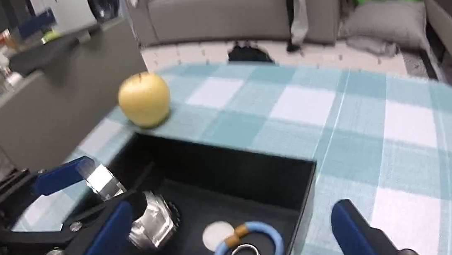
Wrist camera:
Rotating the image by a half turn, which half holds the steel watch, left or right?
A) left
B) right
B) right
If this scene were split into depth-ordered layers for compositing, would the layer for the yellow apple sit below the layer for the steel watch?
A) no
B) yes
B) yes
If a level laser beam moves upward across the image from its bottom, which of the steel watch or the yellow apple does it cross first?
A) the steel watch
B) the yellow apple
A) the steel watch
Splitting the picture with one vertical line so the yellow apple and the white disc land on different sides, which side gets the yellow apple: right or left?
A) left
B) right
A) left
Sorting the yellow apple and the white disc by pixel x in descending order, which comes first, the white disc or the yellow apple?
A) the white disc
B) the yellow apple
A) the white disc
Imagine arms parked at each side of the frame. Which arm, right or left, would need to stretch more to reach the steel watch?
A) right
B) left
A) right
